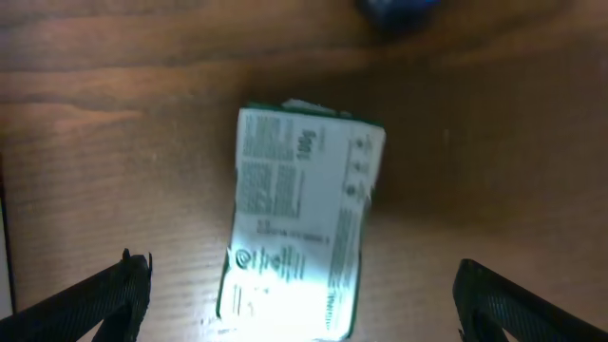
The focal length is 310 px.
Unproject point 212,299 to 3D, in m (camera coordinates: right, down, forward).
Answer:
(-0.043, 0.063, 0.148)

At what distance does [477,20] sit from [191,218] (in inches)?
6.42

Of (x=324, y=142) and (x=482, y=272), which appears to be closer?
(x=482, y=272)

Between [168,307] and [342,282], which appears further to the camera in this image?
[168,307]

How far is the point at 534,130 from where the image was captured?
5.60 inches

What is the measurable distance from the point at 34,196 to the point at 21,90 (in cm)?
5.1

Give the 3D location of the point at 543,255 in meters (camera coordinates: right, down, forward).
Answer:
(0.114, 0.040, 0.144)

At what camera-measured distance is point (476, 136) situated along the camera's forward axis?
143mm

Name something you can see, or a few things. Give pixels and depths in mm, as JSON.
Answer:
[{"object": "small green-and-white packet", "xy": [299, 218], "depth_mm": 116}]

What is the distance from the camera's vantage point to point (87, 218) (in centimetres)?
14.8

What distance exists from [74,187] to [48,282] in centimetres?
4.9

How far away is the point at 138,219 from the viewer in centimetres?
14.8

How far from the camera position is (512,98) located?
0.466ft

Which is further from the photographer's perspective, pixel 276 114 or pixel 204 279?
pixel 204 279

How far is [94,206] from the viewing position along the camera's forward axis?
0.486ft

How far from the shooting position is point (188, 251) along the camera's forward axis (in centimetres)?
14.8

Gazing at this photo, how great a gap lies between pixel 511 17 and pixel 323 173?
4.62 inches

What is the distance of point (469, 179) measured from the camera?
0.144 meters
